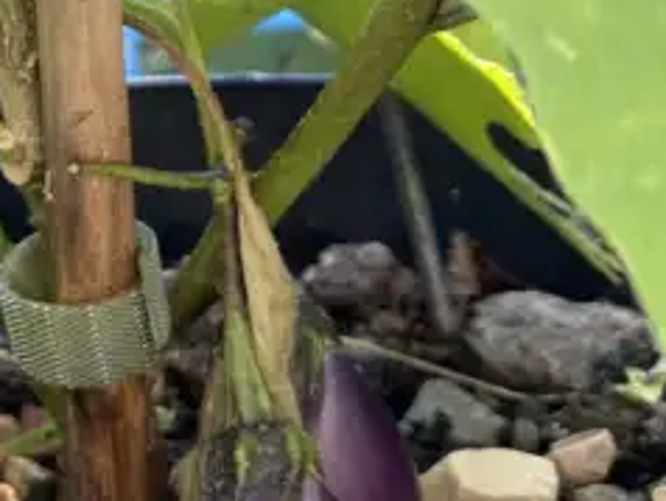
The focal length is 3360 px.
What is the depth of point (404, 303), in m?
0.73
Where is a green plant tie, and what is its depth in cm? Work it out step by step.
Position in the image: (82, 323)
Edge pixels: (1, 312), (172, 331)
Size in the image = √((172 - 1)² + (331 - 312)²) = 172 px
Real size ≈ 2.9 cm
Distance from the camera = focal length × real size / size in the image = 3360 × 2.9 / 172 = 56.7 cm
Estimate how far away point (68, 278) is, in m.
0.57
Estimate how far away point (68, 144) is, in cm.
56.1
